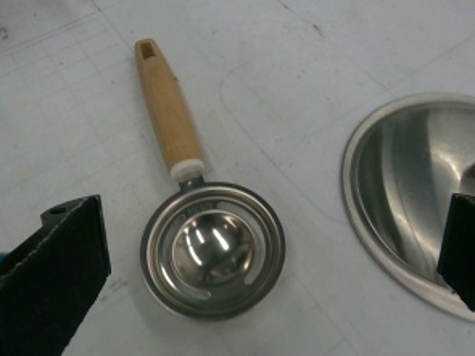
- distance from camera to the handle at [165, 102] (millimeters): 216
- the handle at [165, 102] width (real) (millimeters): 22
